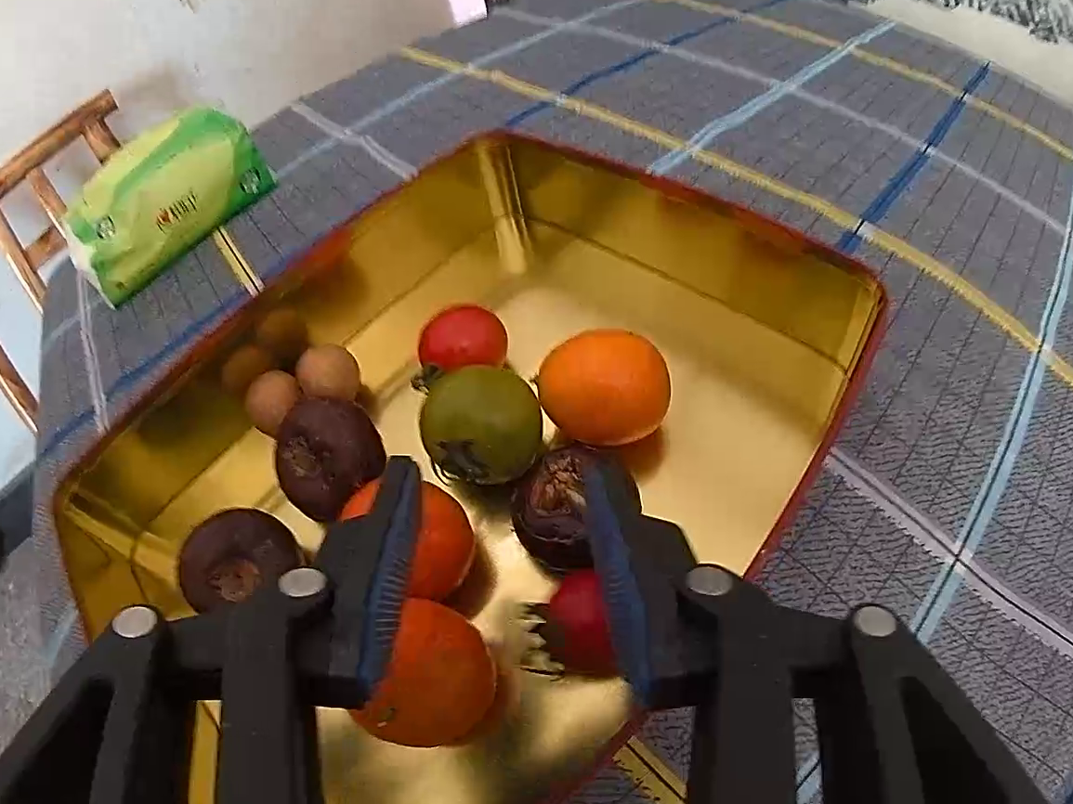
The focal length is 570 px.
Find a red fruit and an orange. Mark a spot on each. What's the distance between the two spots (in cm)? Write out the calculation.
Red fruit: at (466, 335), depth ≈ 19.2 cm
Orange: at (606, 385), depth ≈ 16.3 cm
Difference across the image ≈ 4.4 cm
Depth difference = 19.2 - 16.3 = 2.9 cm
Straight-line distance = sqrt(difference across the image^2 + depth difference^2) = sqrt(4.4^2 + 2.9^2) = 5.3 cm
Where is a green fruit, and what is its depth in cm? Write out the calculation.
Location: (482, 415)
Edges: (420, 424), (542, 424)
Size in the image = 542 - 420 = 122 px
Physical size ≈ 3.7 cm
Distance from the camera = focal length * physical size / size in the image = 570 * 3.7 / 122 = 17.3 cm
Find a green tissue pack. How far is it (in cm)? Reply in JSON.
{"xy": [192, 172], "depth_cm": 29.9}
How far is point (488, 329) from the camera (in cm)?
19.4
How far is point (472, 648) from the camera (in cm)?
12.3
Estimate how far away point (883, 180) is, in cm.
24.3
